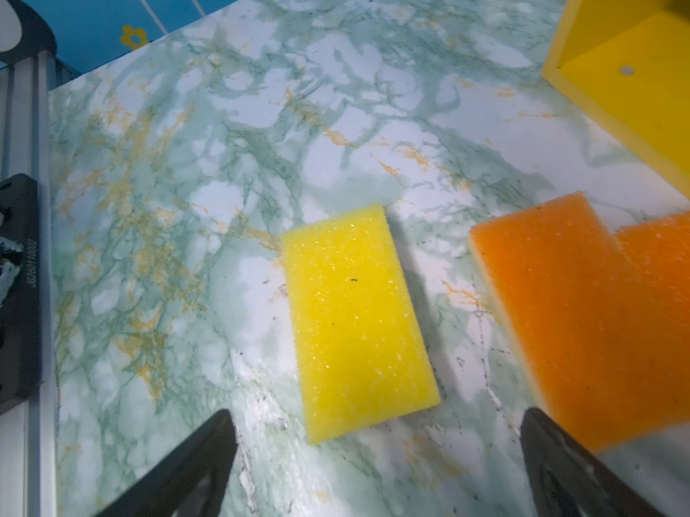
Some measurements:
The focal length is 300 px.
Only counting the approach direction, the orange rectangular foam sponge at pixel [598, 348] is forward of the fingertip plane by 5.3 centimetres.
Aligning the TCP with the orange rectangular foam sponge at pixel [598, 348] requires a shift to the right.
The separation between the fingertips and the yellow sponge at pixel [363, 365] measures 6.5 centimetres.
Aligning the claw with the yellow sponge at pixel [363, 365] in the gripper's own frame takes 0.2 centimetres to the left and 3.2 centimetres down.
